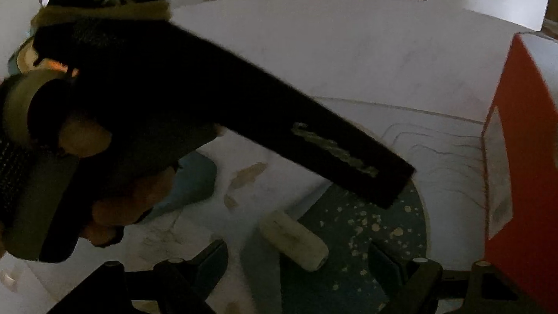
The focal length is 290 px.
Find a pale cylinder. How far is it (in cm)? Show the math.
Position in the image: (294, 235)
Edges: (283, 254), (304, 226)
Span in the image = sqrt((304 - 283)^2 + (254 - 226)^2) = 35 px
True span ≈ 2.3 cm
Distance from the camera = focal length * true span / span in the image = 290 * 2.3 / 35 = 19.1 cm
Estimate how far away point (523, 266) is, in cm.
10.8
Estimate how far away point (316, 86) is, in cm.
27.4
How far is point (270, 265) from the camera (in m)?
0.181
